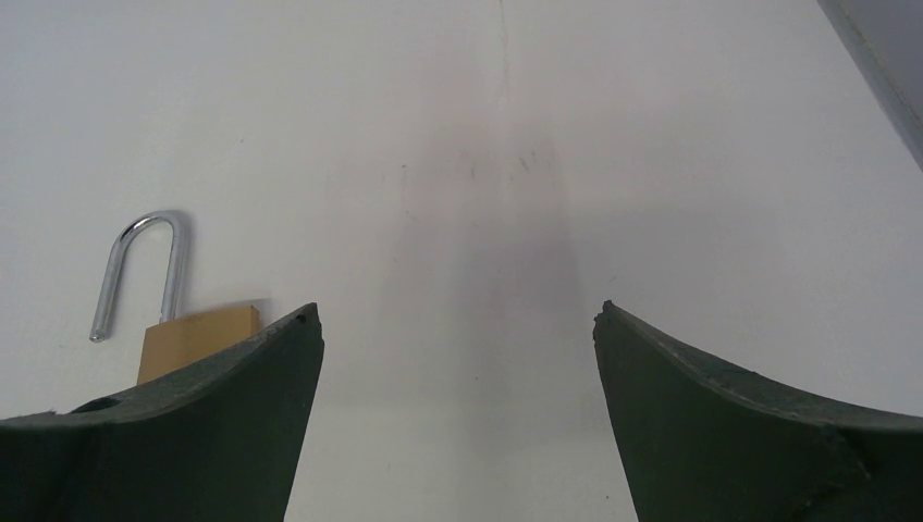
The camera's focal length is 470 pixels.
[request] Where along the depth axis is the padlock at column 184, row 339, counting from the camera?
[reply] About 23.6 cm.
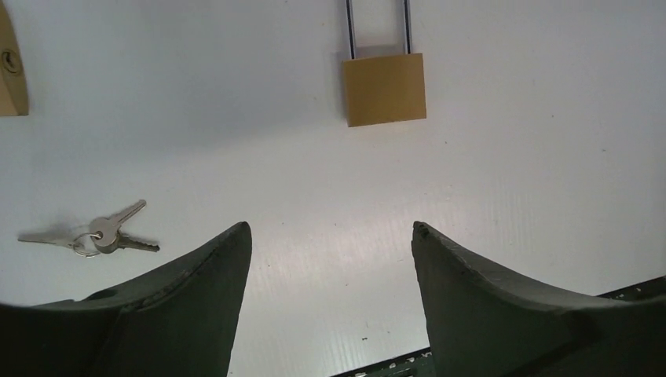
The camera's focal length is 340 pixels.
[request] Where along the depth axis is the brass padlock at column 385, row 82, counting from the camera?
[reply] About 23.1 cm.
